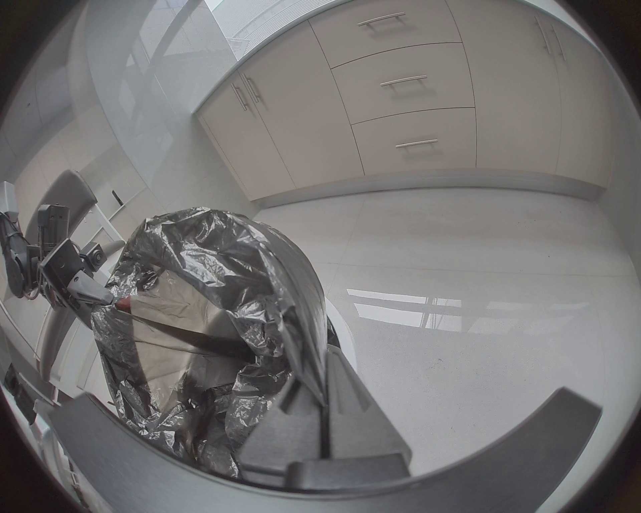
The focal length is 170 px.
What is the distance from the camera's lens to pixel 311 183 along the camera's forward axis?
837 mm

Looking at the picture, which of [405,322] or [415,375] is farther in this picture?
[405,322]

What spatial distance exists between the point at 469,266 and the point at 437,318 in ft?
0.57

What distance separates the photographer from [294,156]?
0.74m

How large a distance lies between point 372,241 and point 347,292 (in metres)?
0.20

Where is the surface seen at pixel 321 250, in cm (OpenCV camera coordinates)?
(0.5, -2.7, 62.3)

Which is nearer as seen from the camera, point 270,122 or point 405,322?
point 405,322

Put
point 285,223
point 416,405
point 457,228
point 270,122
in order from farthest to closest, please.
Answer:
1. point 285,223
2. point 270,122
3. point 457,228
4. point 416,405

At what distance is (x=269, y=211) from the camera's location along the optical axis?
1.11 meters

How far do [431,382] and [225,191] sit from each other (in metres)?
1.22

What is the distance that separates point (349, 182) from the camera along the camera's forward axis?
2.574 ft

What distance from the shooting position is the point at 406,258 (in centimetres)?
45.6

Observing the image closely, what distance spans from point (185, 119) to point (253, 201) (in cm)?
67.2

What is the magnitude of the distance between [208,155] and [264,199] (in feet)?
1.46

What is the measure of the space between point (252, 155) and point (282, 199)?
0.32 meters

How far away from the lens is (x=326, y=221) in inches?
29.61

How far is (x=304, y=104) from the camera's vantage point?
0.55m

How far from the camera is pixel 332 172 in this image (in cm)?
74.5

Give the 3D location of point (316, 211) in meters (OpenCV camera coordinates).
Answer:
(-0.018, -0.231, 0.852)

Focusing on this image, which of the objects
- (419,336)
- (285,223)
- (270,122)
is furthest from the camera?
(285,223)

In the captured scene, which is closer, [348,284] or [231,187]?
[348,284]

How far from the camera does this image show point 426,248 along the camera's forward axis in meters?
0.45

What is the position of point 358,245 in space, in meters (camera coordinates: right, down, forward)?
(0.128, -0.040, 0.567)
